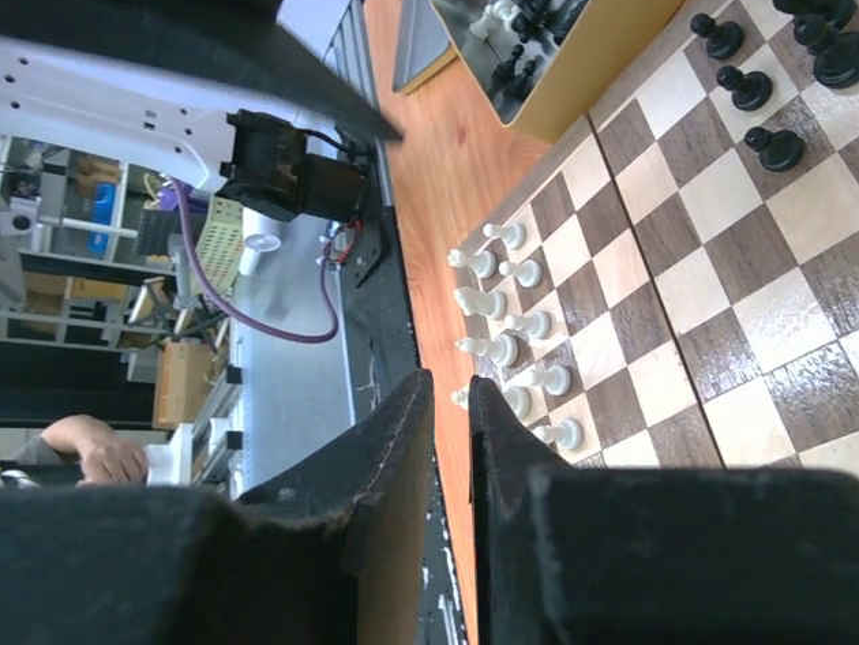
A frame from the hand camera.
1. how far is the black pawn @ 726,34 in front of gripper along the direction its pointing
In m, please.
Estimated 0.168 m.
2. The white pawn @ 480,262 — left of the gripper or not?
No.
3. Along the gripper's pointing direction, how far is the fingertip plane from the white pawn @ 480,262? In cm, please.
That'd be 18.2 cm.
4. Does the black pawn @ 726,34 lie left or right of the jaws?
From what I can see, right.
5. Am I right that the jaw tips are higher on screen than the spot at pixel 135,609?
Yes.
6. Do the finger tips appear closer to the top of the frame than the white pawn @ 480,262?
No.
